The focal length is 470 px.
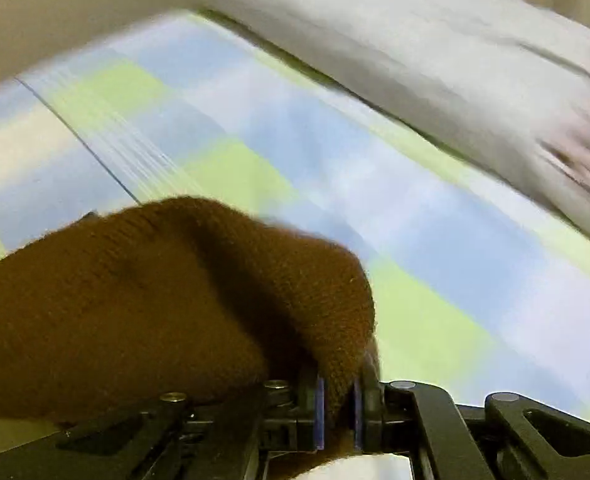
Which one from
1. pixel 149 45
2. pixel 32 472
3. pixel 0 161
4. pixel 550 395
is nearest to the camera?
pixel 32 472

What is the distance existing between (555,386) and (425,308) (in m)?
0.160

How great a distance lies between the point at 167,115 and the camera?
2.197ft

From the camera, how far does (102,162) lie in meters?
0.597

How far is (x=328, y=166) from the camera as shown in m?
0.620

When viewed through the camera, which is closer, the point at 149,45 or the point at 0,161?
the point at 0,161

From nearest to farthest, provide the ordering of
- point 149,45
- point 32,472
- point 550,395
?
point 32,472
point 550,395
point 149,45

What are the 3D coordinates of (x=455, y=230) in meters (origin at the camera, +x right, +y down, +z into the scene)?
(0.189, -0.012, 0.533)

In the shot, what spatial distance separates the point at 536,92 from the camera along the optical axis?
594mm

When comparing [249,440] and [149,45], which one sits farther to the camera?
[149,45]

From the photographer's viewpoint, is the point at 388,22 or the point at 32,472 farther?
the point at 388,22

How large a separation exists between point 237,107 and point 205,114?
0.051 meters

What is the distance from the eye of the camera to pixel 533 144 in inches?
21.12

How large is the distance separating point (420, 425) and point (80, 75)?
81.7cm

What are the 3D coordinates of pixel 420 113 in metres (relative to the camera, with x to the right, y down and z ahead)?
(0.175, -0.179, 0.629)

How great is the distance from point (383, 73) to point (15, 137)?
55.8cm

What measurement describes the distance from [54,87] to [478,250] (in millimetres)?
699

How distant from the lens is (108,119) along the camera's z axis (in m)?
0.653

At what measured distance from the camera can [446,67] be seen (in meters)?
0.611

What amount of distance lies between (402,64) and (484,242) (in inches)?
11.38

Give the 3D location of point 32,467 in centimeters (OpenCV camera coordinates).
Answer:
(-4.3, 3.6, 6.0)

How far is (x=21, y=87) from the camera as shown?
2.254 feet

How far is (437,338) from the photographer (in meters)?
0.440
